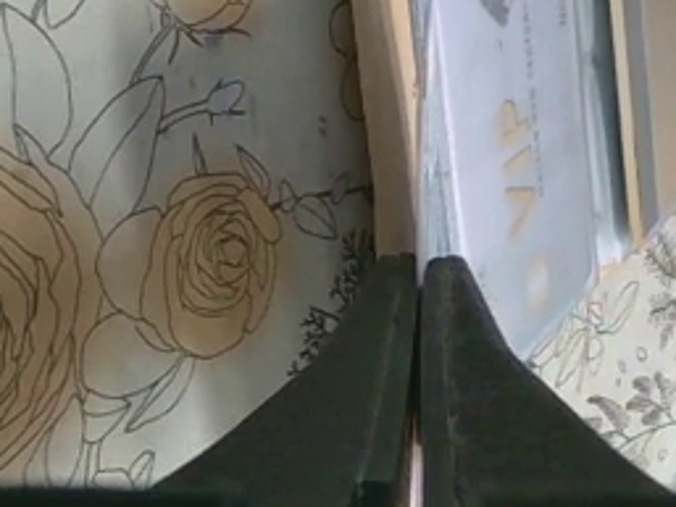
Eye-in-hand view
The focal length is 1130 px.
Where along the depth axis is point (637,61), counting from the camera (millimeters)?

Roughly 248 millimetres.

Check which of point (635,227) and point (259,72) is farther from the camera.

Point (635,227).

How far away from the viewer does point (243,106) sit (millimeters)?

It's about 161 millimetres away.

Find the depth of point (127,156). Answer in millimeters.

Around 144 millimetres.

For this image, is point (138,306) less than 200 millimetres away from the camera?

yes

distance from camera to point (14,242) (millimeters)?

133 millimetres from the camera.

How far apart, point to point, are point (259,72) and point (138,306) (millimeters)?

My estimate is 38 millimetres.

